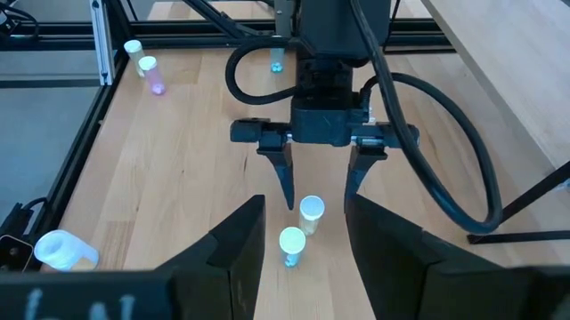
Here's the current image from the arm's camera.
Please tell me the depth of the white vial at (312, 208) as seen from the camera. Answer in metres. Roughly is fine. Reply in plain English. -> The white vial at (312, 208) lies at roughly 0.31 m from the camera.
Vertical misalignment, gripper frame, to the white vial at (312, 208): how much and which way, in metres? Roughly is fine. Reply in plain English. -> Viewed through the wrist-mounted camera, the white vial at (312, 208) is displaced vertically from the gripper's boresight by 0.11 m down.
